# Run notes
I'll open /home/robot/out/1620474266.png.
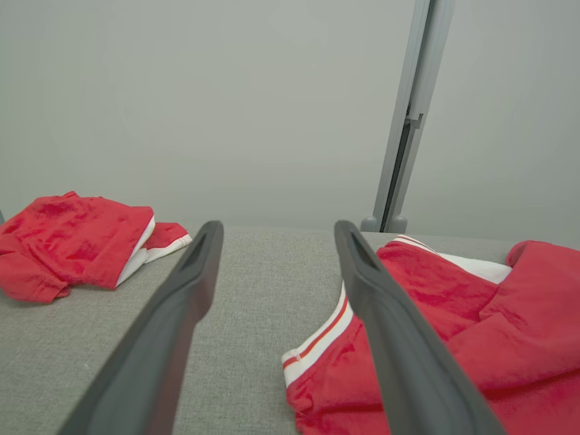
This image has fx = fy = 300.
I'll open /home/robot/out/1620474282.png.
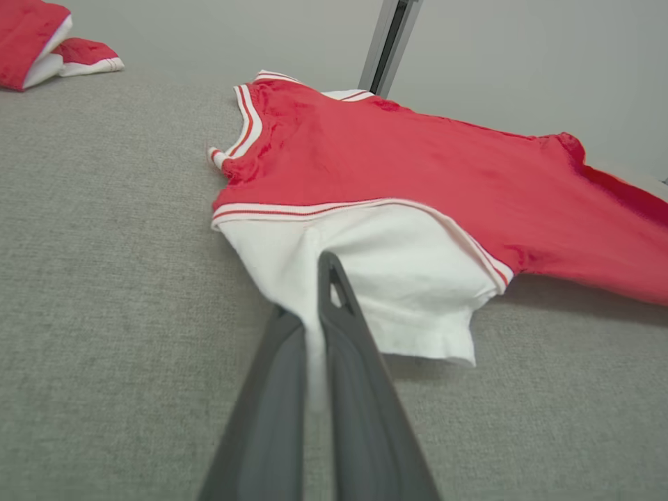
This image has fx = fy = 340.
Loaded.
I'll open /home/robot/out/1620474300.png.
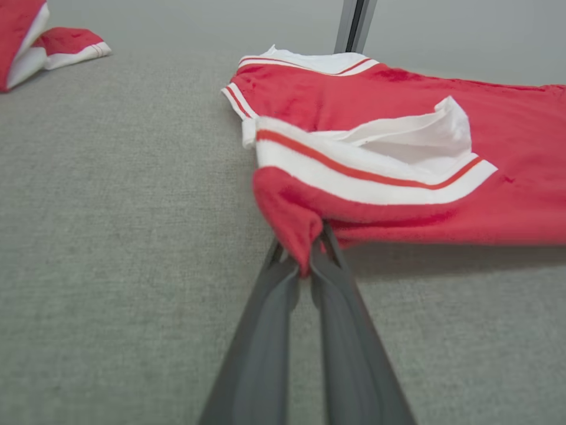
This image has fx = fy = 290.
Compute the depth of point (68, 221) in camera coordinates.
14.7cm

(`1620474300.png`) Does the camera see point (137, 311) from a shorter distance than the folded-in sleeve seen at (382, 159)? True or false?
true

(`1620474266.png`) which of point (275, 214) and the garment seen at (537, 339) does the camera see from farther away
point (275, 214)

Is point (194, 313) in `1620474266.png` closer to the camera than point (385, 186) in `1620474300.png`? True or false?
true

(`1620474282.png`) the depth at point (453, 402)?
15.7cm

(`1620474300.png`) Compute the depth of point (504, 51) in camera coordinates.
67.5cm

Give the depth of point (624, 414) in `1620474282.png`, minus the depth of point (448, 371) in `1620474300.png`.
6.6cm

